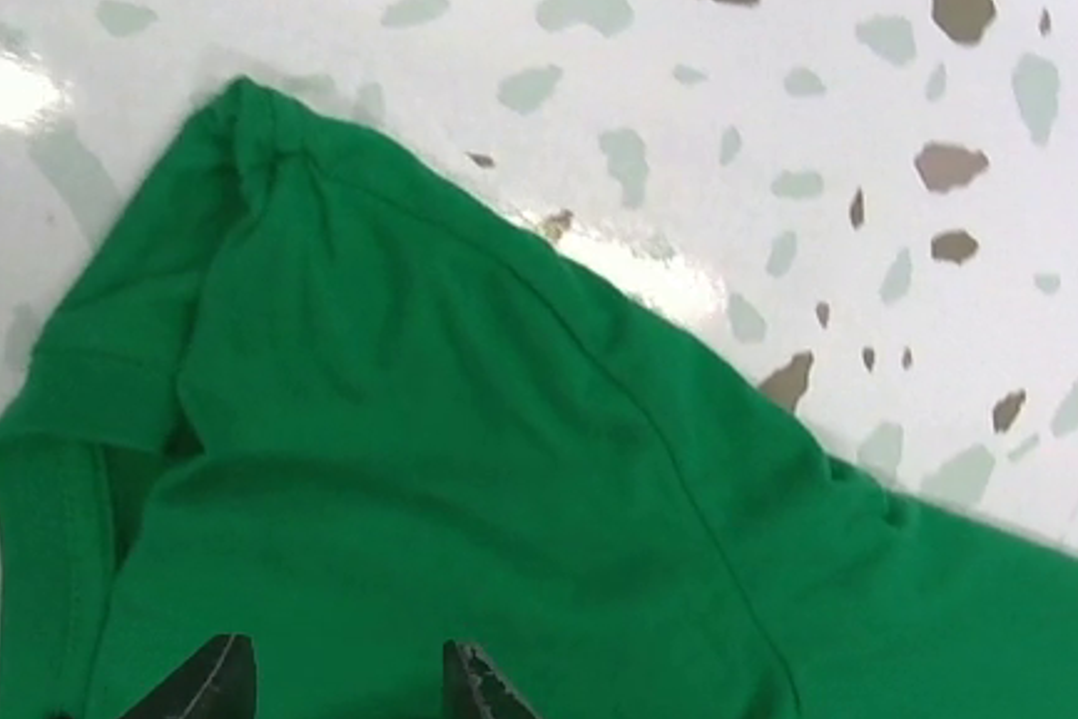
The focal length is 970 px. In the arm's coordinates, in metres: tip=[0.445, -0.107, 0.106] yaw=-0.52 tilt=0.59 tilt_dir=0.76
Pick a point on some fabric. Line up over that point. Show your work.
Fabric: pixel (329, 419)
Spot straight below the gripper: (291, 504)
Gap right in the picture ≈ 0.009 m
Gap up in the picture ≈ 0.019 m
Picture right, in the arm's axes = (cos(yaw), sin(yaw)) = (cos(-0.52), sin(-0.52)) = (0.868, -0.497)
Picture up, in the arm's axes = (-sin(yaw), cos(yaw)) = (0.497, 0.868)
Move = gap right × picture right + gap up × picture up = 0.009 × (0.868, -0.497) + 0.019 × (0.497, 0.868) = (0.017, 0.012) m
Goal = tip + move = (0.445, -0.107) + (0.017, 0.012) = (0.462, -0.095) m
Length of the move = √(0.017² + 0.012²) = 0.021 m
Lined up before moving (within 0.02 m)? 0.021 ≥ 0.02, so no
